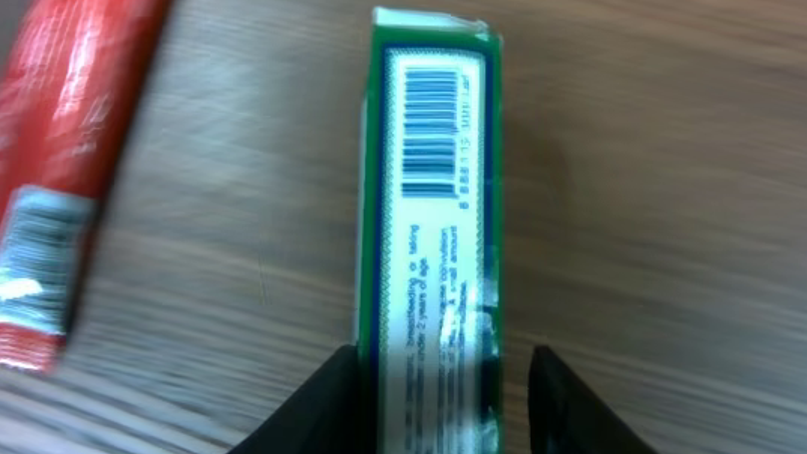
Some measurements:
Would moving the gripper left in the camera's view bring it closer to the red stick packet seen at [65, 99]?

yes

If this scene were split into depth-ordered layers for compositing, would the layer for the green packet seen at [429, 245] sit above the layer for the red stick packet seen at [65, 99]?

yes

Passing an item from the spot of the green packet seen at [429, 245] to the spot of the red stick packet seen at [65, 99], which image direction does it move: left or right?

left

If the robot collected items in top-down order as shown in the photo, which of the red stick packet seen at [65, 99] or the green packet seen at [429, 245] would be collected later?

the green packet

